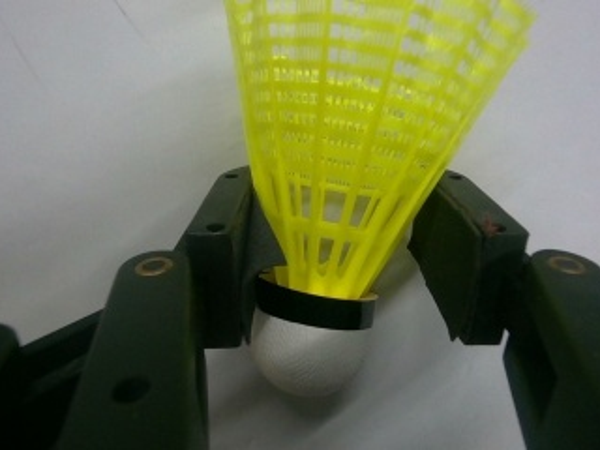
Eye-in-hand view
1. How much depth separates the yellow shuttlecock near (362,113) from the point at (537,227)?
Approx. 3.6 centimeters
2. Can you tell how far the point at (353,137) is from the camera?
Approx. 7.7 centimeters
3. The point at (17,216) is how far from the camera?
Approx. 10.9 centimeters
4. how far away is the point at (261,304) from the camera in this shot
Approx. 8.5 centimeters
5. Where along the depth axis is the point at (269,175), counting from the camera?
Approx. 8.4 centimeters
6. what is distance of the point at (132,190) to the camera
Approx. 11.1 centimeters
7. If you measured straight from the point at (377,402) to the yellow shuttlecock near (362,113) with a ruler, what would you get?
Approx. 6.9 centimeters
